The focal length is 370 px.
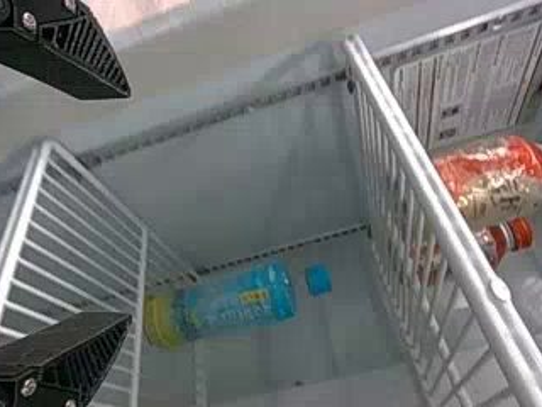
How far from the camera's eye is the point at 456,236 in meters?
0.18

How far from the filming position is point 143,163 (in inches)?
15.14

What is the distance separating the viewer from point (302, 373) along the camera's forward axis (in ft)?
1.64

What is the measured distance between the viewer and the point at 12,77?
12.28 inches

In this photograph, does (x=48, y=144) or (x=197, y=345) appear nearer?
(x=48, y=144)

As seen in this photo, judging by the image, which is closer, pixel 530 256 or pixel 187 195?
pixel 187 195

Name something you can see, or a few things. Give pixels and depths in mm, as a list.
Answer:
- standing blue bottle (236, 299): 376 mm

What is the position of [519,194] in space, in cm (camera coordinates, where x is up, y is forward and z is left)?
(0.7, 25.9, -17.3)

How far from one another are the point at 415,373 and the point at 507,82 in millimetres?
340

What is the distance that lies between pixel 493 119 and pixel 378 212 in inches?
6.67

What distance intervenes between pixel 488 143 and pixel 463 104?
0.14m

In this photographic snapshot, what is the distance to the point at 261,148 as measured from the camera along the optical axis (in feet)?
1.30

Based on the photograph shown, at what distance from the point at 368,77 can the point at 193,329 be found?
0.974 ft

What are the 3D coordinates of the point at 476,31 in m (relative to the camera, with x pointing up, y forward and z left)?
(0.151, 0.323, -0.180)

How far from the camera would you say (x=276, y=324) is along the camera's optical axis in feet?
1.77

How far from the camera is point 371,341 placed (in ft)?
1.64

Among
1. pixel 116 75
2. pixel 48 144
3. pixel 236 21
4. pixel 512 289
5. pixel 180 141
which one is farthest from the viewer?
pixel 512 289

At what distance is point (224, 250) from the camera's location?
54.5 cm
